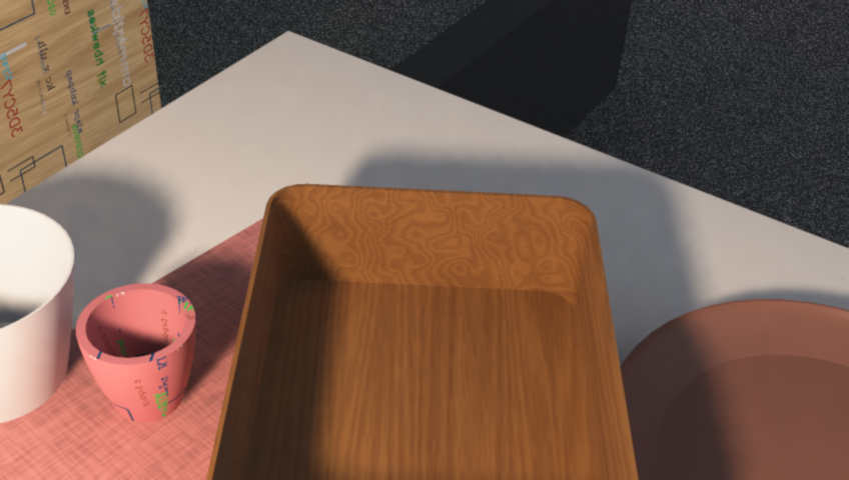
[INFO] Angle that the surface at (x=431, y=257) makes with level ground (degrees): 90 deg
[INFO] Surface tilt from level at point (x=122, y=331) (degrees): 79 deg
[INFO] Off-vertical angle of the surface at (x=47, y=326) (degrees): 10 deg
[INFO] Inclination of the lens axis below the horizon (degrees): 40 deg
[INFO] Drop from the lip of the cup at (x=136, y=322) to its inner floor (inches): 1.9 in
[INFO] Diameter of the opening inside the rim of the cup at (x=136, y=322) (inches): 2.0 in
